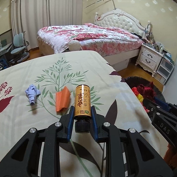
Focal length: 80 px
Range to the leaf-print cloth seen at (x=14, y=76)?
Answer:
Looks like 24.4 centimetres.
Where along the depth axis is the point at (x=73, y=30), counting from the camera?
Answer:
Around 96.7 centimetres.
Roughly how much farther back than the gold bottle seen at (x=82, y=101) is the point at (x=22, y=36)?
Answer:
Looks like 126.3 centimetres.
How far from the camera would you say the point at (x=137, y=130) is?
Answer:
Maybe 14.9 centimetres.
